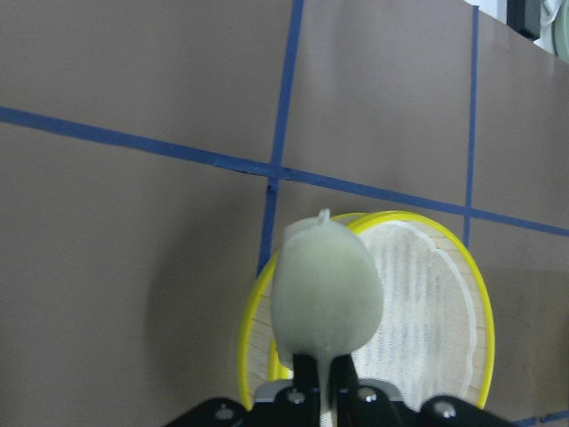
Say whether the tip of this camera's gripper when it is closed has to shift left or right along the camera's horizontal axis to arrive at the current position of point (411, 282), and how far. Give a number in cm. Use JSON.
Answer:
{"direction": "right", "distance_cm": 9.5}

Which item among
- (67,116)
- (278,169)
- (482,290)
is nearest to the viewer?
(67,116)

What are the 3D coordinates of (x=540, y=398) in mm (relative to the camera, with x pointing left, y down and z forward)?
(-312, 230, 507)

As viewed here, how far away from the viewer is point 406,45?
412mm

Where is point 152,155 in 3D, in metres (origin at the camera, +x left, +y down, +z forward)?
(0.093, -0.039, 0.282)

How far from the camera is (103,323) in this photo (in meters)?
0.262

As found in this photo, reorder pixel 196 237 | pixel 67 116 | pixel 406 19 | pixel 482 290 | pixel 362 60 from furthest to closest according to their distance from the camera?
pixel 406 19 > pixel 362 60 > pixel 482 290 > pixel 196 237 > pixel 67 116

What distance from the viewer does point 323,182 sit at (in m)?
0.353

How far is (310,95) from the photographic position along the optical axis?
350 millimetres

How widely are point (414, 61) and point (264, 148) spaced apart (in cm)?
20.1

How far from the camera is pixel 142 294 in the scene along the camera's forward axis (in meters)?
0.275

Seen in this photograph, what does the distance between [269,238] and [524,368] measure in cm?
37.9

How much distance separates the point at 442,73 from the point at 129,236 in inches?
14.03

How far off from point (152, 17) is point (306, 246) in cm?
21.9

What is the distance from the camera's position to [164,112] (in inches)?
11.32

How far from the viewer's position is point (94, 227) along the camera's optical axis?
10.32 inches

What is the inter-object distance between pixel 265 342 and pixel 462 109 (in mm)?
338

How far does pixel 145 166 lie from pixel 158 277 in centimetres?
7.6

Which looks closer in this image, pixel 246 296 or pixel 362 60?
pixel 246 296

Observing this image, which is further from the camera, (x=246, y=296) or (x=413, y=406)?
(x=413, y=406)

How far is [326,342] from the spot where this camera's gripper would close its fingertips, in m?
0.017

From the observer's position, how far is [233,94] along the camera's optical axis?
314mm

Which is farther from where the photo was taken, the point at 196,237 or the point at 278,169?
the point at 278,169

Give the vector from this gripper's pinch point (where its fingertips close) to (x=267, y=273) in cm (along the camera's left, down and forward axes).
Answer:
(2.8, -1.2, 15.2)

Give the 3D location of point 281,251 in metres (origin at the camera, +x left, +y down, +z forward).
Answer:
(0.003, 0.016, 0.169)

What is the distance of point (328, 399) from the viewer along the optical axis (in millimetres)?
137

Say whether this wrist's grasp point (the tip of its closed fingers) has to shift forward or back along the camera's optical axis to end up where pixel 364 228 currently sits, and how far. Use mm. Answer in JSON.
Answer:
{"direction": "forward", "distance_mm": 132}
